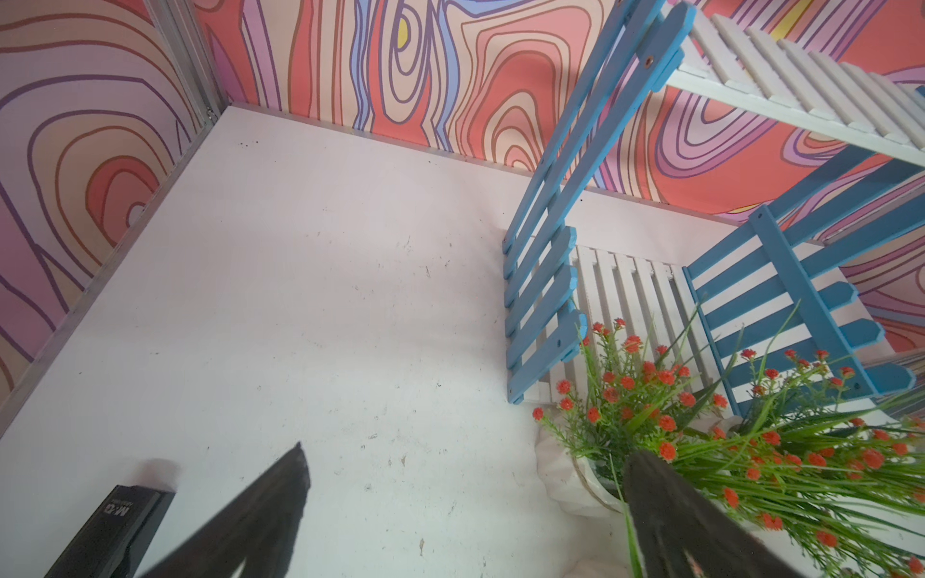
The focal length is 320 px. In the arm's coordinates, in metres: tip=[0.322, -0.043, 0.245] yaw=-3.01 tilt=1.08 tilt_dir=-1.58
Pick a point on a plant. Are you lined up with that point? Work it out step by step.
Plant: pixel (791, 472)
Spot straight below the gripper: (393, 501)
Offset right in the picture ~ 0.250 m
Offset up in the picture ~ 0.012 m
Picture right, in the arm's axes = (cos(yaw), sin(yaw)) = (cos(-3.01), sin(-3.01)) = (-0.991, -0.131)
Picture up, in the arm's axes = (-sin(yaw), cos(yaw)) = (0.131, -0.991)
Move = offset right * picture right + offset up * picture up = 0.250 * (-0.991, -0.131) + 0.012 * (0.131, -0.991) = (-0.246, -0.045) m
Goal = tip + move = (0.322, -0.043) + (-0.246, -0.045) = (0.076, -0.088) m
Distance to move = sqrt((-0.246)**2 + (-0.045)**2) = 0.250 m
Lined up (within 0.02 m)? 0.250 >= 0.02, so no
